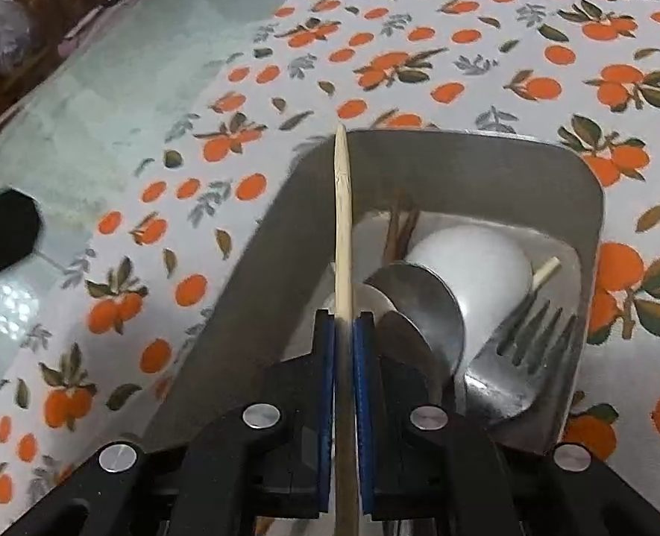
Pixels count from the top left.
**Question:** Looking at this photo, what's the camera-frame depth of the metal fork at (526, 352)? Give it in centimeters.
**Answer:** 15.7 cm.

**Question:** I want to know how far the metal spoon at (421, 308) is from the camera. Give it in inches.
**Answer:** 6.1 in.

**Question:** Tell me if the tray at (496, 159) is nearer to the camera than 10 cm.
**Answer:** No.

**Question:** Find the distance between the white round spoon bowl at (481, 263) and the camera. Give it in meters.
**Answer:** 0.167 m.

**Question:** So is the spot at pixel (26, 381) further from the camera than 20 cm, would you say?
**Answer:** Yes.

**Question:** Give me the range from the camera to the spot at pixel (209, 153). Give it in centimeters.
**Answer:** 31.1 cm.

